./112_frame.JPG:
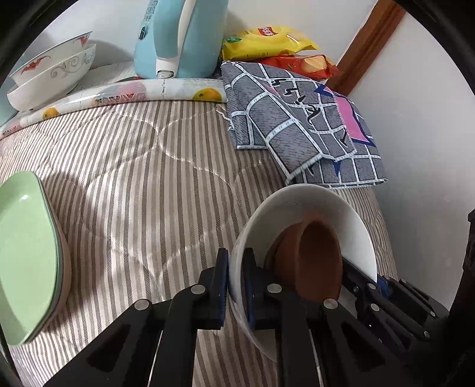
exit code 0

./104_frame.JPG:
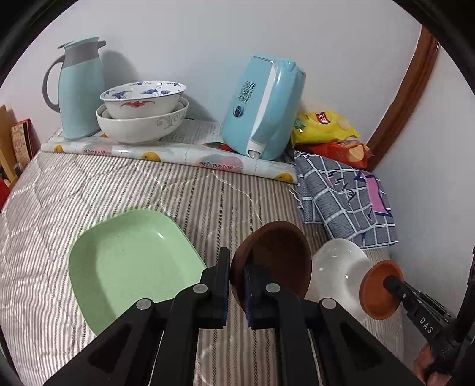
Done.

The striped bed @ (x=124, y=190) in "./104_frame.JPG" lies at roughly 25.2 centimetres from the camera.
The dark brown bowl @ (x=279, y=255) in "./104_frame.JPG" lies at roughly 12.9 centimetres from the camera.
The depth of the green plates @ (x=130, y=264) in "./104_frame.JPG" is 18.0 centimetres.
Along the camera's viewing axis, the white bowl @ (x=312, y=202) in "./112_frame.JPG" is 12.9 centimetres out.
